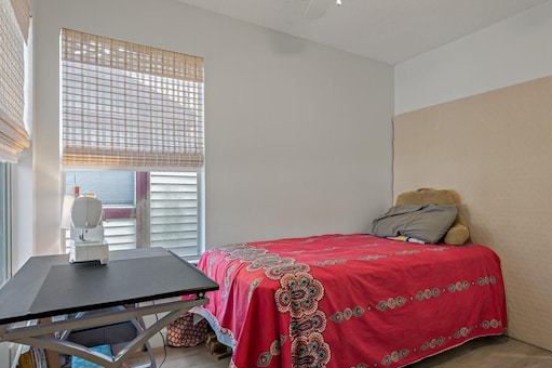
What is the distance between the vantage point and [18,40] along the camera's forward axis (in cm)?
170

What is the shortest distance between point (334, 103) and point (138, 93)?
2028mm

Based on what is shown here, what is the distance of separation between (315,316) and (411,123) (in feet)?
8.90

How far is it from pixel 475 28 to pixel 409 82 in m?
0.81

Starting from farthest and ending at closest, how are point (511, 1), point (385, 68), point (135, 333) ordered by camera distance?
point (385, 68)
point (511, 1)
point (135, 333)

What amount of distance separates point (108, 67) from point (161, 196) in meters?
1.06

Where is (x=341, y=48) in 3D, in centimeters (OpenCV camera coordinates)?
(71, -148, 352)

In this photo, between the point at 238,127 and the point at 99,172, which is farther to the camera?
the point at 238,127

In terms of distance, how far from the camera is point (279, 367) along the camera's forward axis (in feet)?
5.27

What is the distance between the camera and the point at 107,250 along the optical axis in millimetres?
1580

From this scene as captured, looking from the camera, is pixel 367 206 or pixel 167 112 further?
pixel 367 206

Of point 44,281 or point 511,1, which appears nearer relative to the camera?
point 44,281

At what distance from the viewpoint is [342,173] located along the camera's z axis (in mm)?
3552

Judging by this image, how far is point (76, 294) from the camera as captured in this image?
1.10 m

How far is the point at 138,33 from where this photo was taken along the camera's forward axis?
2.49 meters

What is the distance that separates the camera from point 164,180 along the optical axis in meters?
2.67

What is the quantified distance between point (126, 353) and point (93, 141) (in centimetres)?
165

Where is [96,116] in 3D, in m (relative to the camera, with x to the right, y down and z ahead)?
(-1.35, -0.50, 2.32)

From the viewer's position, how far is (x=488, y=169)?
293cm

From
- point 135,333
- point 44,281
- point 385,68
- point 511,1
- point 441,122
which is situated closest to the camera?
point 44,281

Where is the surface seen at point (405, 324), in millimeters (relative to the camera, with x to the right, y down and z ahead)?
(864, 937, 2091)

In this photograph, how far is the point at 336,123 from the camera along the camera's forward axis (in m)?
3.53

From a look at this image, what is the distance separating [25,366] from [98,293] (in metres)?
0.38
